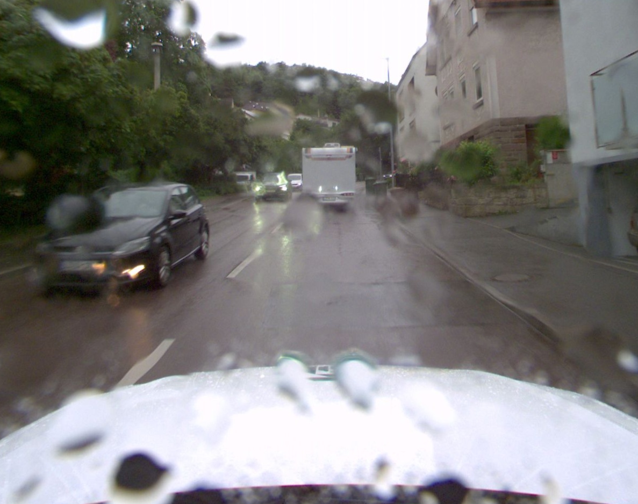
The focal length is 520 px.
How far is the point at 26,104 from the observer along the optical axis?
369 inches

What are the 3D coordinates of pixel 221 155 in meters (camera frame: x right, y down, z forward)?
(-6.56, -6.45, 34.32)

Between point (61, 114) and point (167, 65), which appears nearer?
point (61, 114)

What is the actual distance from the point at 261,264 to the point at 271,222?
793 cm

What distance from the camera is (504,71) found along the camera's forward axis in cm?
1776

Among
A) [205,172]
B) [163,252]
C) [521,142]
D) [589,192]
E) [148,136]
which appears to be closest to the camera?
[163,252]

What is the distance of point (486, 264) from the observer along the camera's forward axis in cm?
823

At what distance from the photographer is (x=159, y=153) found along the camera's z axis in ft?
65.7

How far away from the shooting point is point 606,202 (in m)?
12.0

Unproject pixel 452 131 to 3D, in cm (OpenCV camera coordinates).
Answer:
(627, -556, 2382)

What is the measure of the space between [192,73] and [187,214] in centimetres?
3235

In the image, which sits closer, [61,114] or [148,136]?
[61,114]

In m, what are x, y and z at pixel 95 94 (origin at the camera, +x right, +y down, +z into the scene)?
(-4.60, -3.19, 10.35)

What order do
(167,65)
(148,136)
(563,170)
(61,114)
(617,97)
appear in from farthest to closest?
(167,65) → (148,136) → (563,170) → (61,114) → (617,97)

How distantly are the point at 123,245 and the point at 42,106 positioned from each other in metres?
4.28

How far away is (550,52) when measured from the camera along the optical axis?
1767cm

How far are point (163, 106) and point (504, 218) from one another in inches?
447

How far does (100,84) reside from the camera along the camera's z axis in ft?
33.9

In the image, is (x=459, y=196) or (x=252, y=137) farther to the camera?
(x=252, y=137)

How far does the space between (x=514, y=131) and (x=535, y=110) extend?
1.10 m

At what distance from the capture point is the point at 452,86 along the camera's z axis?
2322 cm

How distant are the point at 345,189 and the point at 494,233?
32.9ft

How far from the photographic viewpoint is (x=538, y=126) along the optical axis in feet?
53.0
